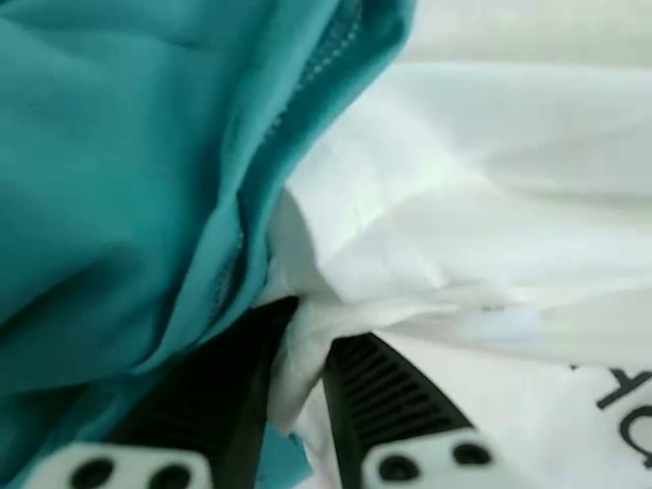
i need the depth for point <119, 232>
7.7 centimeters.

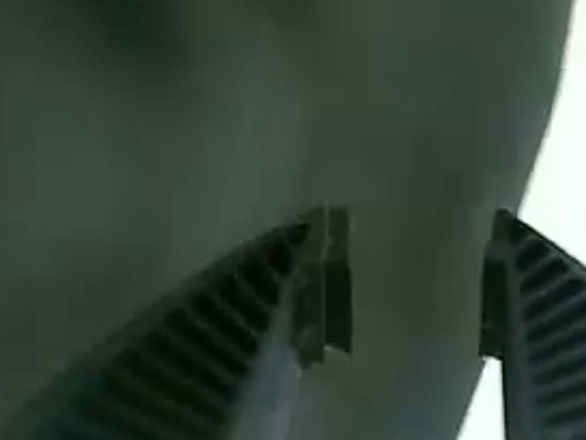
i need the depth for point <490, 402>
20.6 centimeters.

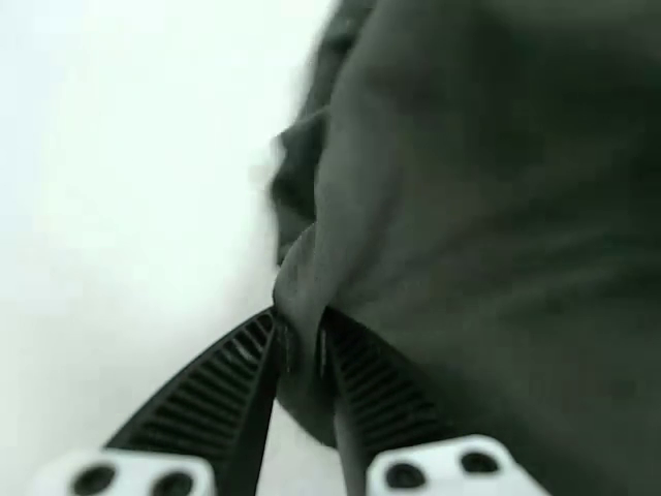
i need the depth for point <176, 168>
16.7 centimeters.

